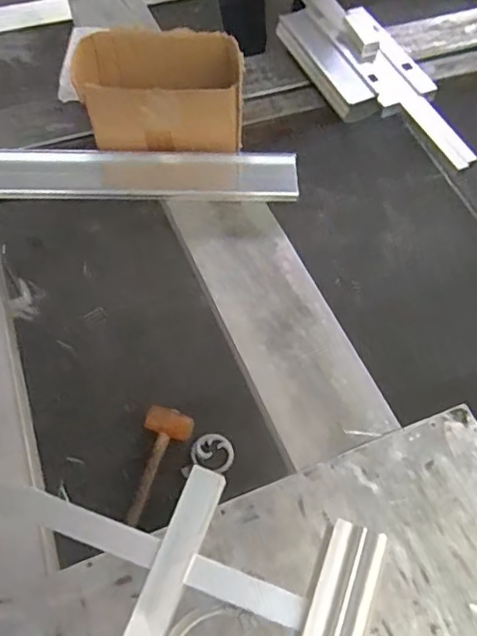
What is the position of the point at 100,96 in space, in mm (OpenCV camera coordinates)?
(-206, -332, 850)

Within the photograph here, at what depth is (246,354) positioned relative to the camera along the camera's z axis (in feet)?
2.587

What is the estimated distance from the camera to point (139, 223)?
1633 mm

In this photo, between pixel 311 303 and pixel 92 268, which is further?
pixel 92 268

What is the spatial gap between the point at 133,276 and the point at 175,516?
1.163 m

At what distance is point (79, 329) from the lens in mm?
1584

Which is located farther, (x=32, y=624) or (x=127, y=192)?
(x=127, y=192)

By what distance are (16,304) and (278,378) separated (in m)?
1.008

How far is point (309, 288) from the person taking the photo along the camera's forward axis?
858mm

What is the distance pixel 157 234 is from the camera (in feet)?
5.374

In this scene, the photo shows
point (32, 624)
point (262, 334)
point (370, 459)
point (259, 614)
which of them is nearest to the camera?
point (259, 614)

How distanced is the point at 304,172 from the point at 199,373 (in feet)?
2.218

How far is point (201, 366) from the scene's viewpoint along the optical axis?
1603mm

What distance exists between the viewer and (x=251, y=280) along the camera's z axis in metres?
0.850

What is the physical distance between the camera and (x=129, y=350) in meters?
1.595

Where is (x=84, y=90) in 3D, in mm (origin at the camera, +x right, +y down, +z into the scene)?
(-229, -341, 847)

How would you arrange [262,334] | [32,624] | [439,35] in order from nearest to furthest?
[32,624], [262,334], [439,35]

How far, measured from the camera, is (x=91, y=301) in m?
1.604

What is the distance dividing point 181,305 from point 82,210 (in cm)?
38.0

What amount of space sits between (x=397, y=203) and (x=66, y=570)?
141.5cm

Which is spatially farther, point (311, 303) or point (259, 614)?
point (311, 303)

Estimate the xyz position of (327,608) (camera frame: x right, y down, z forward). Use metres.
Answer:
(0.075, 0.242, 0.489)

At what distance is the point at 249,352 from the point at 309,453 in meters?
0.161
